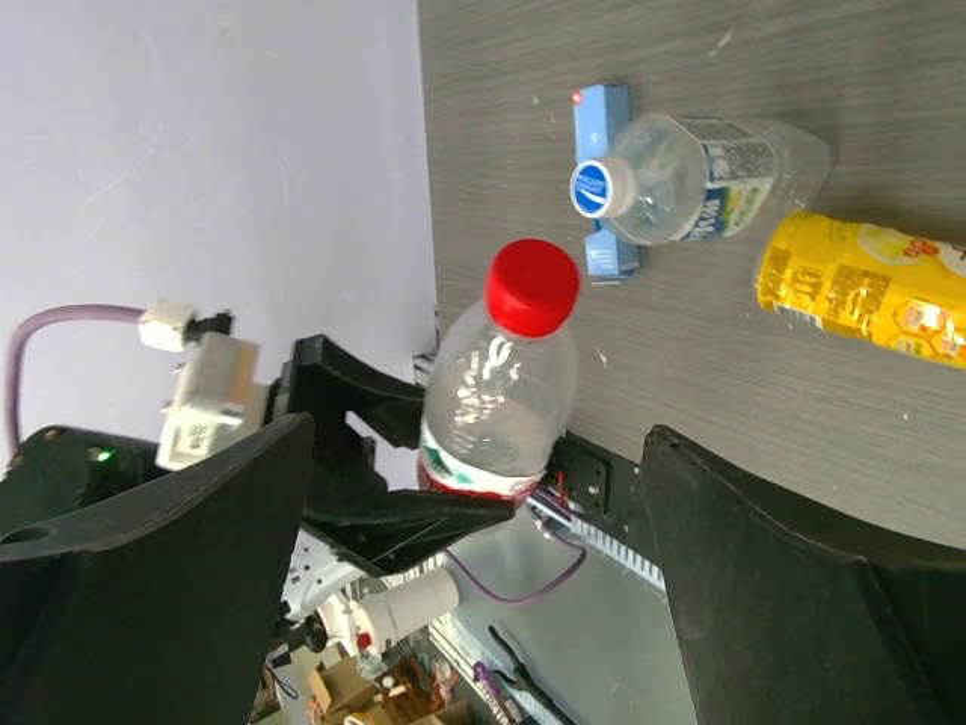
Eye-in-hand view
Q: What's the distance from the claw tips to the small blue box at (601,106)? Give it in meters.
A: about 0.425 meters
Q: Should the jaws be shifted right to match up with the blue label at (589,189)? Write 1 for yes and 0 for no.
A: 1
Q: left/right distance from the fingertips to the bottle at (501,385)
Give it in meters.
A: 0.009 meters to the right
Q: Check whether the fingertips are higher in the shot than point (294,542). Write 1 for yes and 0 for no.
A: 1
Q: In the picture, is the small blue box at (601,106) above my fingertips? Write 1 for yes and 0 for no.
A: 1
